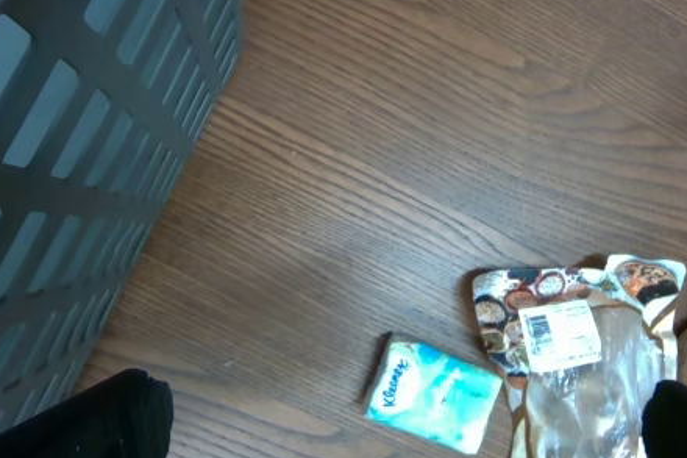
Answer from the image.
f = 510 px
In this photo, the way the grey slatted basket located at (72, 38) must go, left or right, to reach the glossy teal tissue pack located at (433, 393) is right.
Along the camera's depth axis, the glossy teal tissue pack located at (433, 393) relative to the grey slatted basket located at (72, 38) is farther.
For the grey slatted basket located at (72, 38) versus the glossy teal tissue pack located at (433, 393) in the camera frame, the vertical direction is up.
